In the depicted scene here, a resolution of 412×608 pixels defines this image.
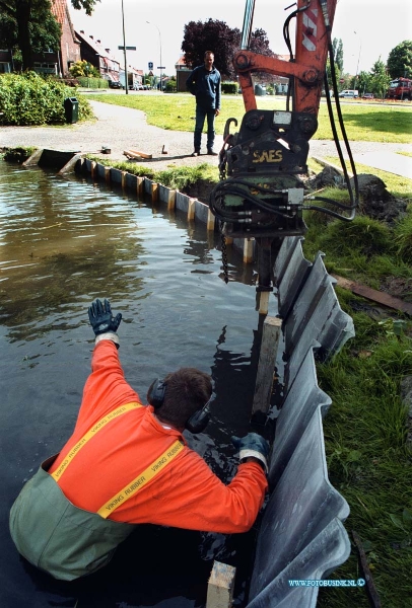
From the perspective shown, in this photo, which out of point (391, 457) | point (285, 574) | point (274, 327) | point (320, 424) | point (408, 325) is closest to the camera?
point (285, 574)

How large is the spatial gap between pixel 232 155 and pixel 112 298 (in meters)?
3.22

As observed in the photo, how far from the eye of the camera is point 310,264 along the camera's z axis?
556 centimetres

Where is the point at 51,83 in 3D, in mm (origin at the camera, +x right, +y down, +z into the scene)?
(-6833, -9745, 21250)

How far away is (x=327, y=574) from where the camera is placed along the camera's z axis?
1879 mm

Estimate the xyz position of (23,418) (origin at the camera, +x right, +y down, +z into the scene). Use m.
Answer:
(-1.67, 1.05, 4.41)

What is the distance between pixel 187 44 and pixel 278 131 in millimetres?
50471

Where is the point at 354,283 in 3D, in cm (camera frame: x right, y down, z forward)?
(187, -26, 606)

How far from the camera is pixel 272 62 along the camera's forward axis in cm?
428

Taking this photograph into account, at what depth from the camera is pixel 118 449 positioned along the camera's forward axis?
2578mm

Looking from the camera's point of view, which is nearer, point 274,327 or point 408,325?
point 274,327

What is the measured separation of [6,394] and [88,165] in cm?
1138

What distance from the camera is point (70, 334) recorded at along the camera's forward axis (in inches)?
231

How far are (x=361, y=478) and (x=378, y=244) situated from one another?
4191 mm

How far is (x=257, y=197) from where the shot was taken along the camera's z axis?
437 centimetres

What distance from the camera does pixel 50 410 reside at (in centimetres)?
454

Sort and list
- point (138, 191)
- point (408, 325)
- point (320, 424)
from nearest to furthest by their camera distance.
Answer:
point (320, 424) → point (408, 325) → point (138, 191)

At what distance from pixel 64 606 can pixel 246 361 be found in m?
3.12

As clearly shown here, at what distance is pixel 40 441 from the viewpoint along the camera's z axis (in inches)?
164

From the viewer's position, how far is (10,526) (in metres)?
3.02

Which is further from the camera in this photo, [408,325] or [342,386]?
[408,325]

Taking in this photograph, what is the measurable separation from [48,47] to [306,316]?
2178 inches
